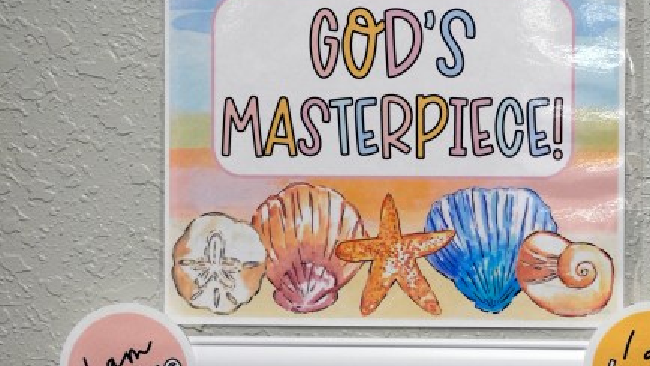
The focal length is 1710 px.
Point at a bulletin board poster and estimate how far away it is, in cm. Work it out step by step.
Location: (394, 146)
Endpoints: (169, 150), (619, 141)
Span in pixels = √((619 - 169)² + (150 - 141)²) = 450 px
True span ≈ 27.0 cm
Distance = focal length · true span / span in pixels = 1710 · 27.0 / 450 = 102.6 cm
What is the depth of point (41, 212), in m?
1.04
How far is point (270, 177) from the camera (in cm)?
103.1
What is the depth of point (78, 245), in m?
1.04
